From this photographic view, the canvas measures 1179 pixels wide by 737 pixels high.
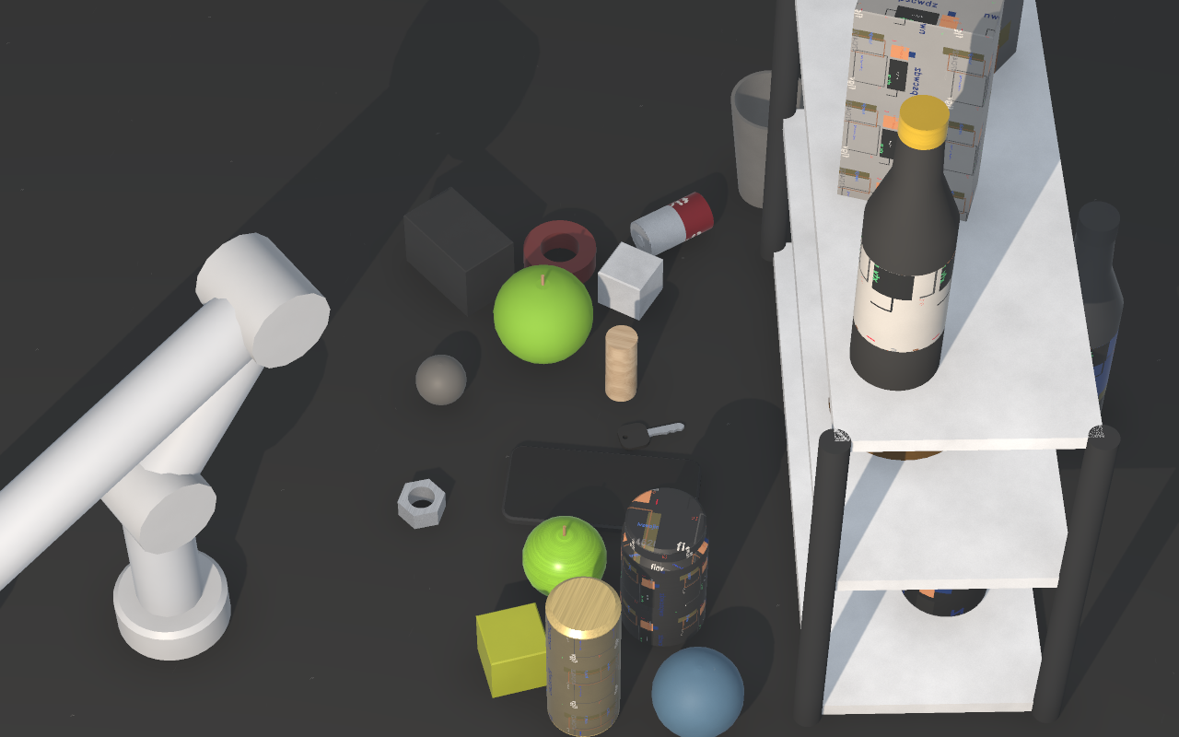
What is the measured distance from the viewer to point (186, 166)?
2.58m

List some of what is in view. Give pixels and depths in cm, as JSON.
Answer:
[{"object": "key", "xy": [643, 435], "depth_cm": 239.1}, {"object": "ball", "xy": [440, 380], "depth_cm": 238.5}]

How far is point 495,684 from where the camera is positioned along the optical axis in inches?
87.69

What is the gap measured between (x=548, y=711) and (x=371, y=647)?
14.6cm

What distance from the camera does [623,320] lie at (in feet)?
8.10

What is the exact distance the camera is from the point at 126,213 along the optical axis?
2543 millimetres

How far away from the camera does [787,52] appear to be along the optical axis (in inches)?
91.41

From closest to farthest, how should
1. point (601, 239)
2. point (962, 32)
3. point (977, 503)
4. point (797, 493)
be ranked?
1. point (962, 32)
2. point (977, 503)
3. point (797, 493)
4. point (601, 239)

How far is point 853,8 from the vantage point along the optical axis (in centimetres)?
223.2

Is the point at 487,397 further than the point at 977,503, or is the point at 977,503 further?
the point at 487,397

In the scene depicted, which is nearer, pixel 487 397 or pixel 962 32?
pixel 962 32

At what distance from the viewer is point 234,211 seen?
100.15 inches

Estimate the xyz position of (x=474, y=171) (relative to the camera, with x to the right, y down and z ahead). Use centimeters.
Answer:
(-9.6, -16.5, 257.2)

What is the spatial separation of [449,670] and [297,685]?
0.368 ft

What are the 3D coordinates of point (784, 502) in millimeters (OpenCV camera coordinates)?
(150, 103, 2354)

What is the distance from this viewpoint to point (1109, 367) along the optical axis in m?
2.34

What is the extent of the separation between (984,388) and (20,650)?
2.473ft

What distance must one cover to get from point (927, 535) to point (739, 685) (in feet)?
0.59
